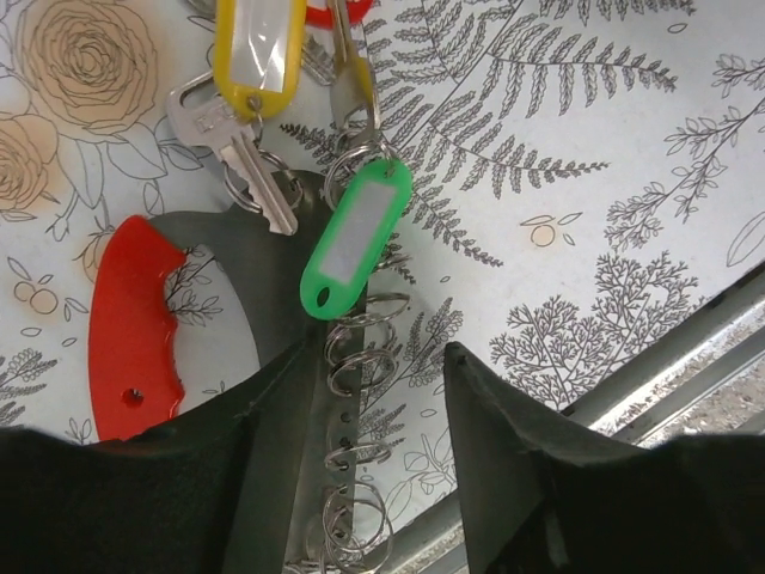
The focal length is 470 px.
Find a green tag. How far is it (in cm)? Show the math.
Position in the image: (343, 260)
Edges: (314, 317), (395, 161)
Size in the image = sqrt((395 - 314)^2 + (317 - 161)^2) = 176 px
Actual size: about 4.9 cm
Depth = focal length * actual size / size in the image = 470 * 4.9 / 176 = 13.1 cm
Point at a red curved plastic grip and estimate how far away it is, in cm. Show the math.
Position in the image: (136, 391)
Edges: (90, 327), (176, 328)
Size in the image = sqrt((176 - 90)^2 + (328 - 327)^2) = 86 px
Actual size: about 2.7 cm
Depth = focal length * actual size / size in the image = 470 * 2.7 / 86 = 14.8 cm
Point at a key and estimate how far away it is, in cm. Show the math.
Position in the image: (210, 126)
Edges: (179, 86), (293, 232)
Size in the image = sqrt((293 - 179)^2 + (232 - 86)^2) = 185 px
Actual size: about 5.4 cm
Depth = focal length * actual size / size in the image = 470 * 5.4 / 185 = 13.7 cm
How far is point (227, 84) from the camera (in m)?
0.12
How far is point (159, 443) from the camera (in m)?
0.07
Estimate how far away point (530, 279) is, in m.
0.15
